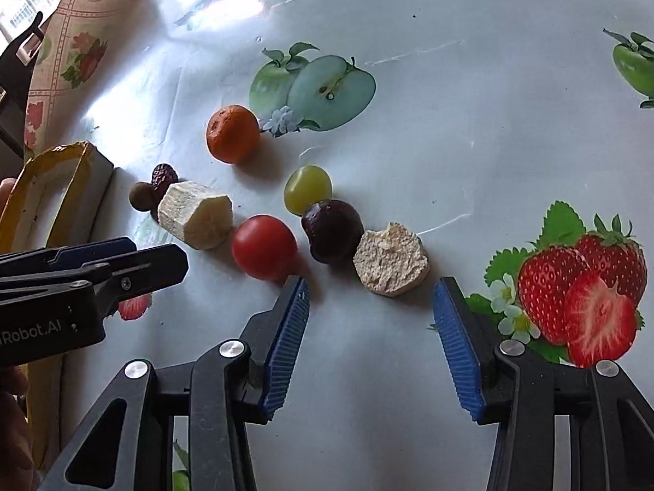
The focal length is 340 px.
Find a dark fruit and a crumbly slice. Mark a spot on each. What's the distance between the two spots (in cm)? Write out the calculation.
Dark fruit: pixel (331, 222), depth ≈ 13.9 cm
Crumbly slice: pixel (392, 264), depth ≈ 13.0 cm
Offset across the image ≈ 2.9 cm
Depth offset = 13.9 - 13.0 = 0.9 cm
Distance = sqrt(offset across the image^2 + depth offset^2) = sqrt(2.9^2 + 0.9^2) = 3.0 cm
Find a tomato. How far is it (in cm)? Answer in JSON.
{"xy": [265, 244], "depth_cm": 14.1}
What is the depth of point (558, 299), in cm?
11.5
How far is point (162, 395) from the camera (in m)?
0.060
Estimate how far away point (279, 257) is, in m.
0.141
